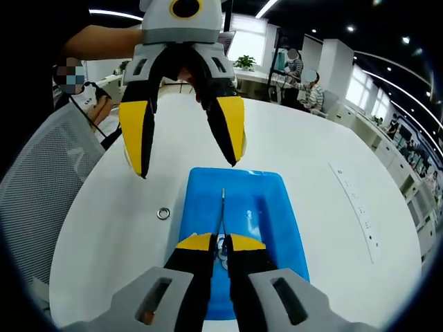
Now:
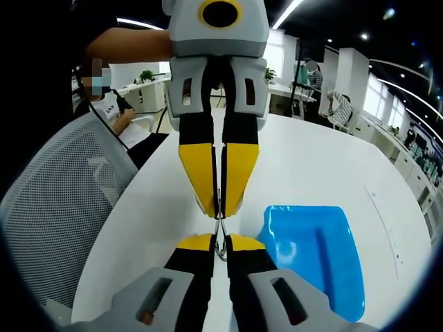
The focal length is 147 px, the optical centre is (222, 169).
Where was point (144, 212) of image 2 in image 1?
[107, 183]
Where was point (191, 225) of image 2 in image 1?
[141, 190]
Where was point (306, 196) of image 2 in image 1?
[253, 167]
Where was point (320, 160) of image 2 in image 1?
[277, 137]
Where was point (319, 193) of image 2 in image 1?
[269, 165]
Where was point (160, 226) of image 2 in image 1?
[118, 192]
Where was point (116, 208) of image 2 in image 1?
[87, 183]
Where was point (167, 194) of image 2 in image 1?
[126, 168]
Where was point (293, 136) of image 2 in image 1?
[253, 116]
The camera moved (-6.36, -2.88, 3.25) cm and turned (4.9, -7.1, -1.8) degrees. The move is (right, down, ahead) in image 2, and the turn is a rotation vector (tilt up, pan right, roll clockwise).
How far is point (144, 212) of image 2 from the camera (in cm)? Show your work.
Match in image 1: (107, 183)
Lens distortion: too large to triangulate
Depth by eye ≈ 19.7 cm
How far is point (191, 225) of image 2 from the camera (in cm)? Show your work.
Match in image 1: (141, 190)
Lens distortion: too large to triangulate
Depth by eye ≈ 19.0 cm
